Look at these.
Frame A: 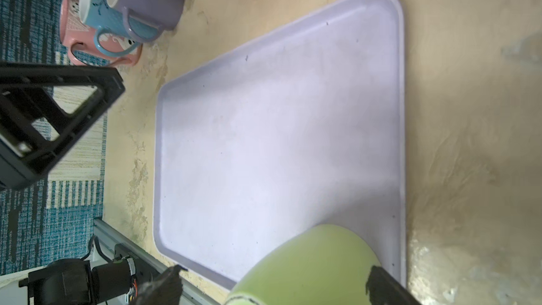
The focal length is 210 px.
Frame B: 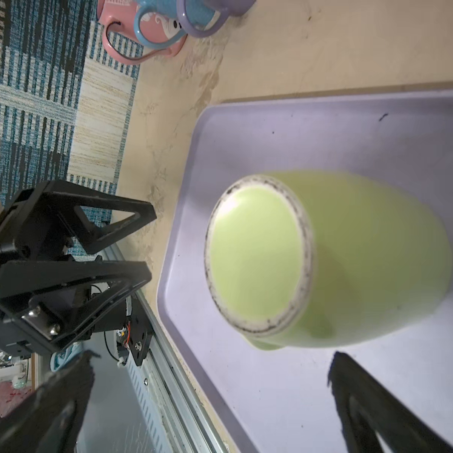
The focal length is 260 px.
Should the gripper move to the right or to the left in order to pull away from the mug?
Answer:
Left
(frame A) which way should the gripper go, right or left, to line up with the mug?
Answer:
Left
